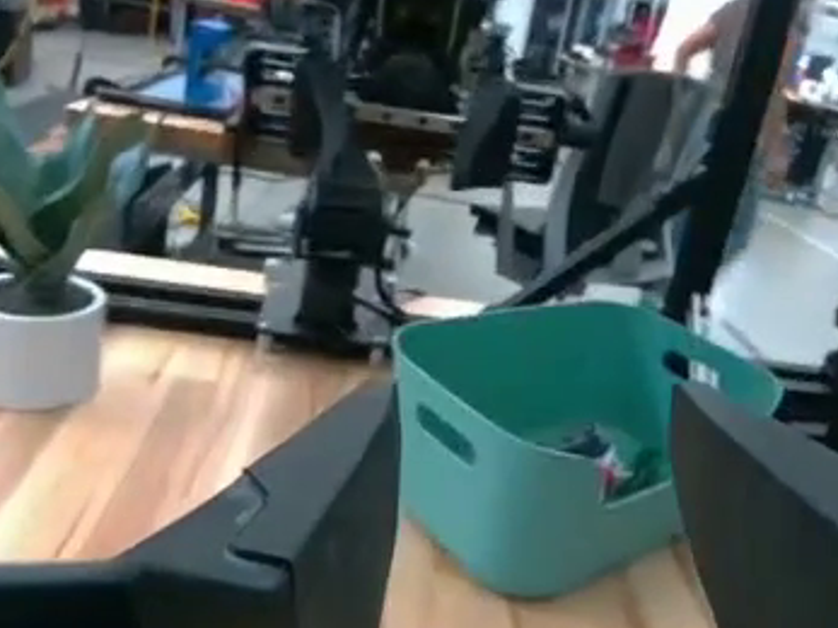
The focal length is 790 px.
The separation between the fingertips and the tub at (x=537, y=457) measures 0.345 metres.
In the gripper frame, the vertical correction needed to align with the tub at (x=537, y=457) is 0.189 metres down.
